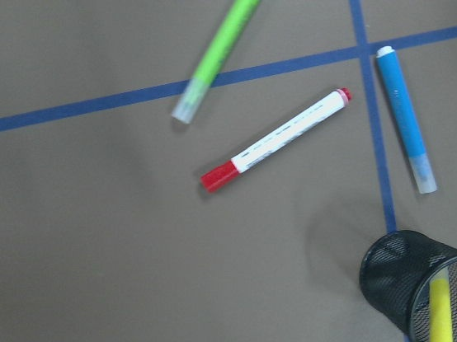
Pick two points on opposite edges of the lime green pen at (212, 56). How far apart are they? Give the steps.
True span ≈ 1.6 cm
Opposite edges: (205, 52), (222, 62)
Apparent span = sqrt((222 - 205)^2 + (62 - 52)^2) = 20 px
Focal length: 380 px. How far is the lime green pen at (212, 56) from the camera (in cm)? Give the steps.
Depth = focal length * true span / apparent span = 380 * 1.6 / 20 = 30.4 cm
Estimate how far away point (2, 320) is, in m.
0.32
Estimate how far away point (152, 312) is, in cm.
33.4
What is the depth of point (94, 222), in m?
0.32
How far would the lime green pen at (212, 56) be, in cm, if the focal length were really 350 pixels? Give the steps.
Depth = focal length * true span / apparent span = 350 * 1.6 / 20 = 28.0 cm
